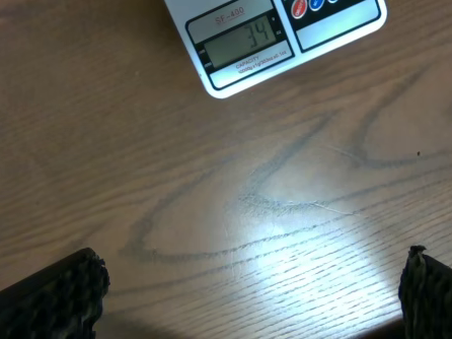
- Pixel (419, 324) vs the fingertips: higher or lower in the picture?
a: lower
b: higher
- a
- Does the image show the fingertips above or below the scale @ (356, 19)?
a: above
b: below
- b
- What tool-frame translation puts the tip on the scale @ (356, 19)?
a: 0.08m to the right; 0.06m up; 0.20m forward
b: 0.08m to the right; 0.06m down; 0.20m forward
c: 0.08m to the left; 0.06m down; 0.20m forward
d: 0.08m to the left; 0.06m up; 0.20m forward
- a
